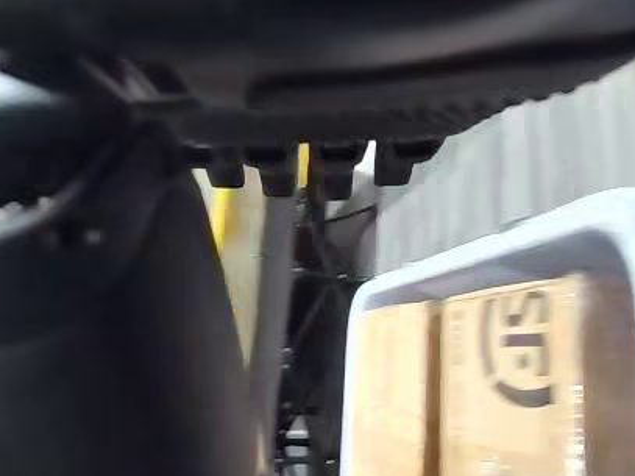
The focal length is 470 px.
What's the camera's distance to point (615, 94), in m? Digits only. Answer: 0.895
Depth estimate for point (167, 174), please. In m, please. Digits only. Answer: 0.054
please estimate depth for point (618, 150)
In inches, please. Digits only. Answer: 34.4
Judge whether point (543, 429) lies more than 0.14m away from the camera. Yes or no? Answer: yes
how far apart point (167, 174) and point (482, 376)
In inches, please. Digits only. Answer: 12.8
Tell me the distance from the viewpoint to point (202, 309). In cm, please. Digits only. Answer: 6.1
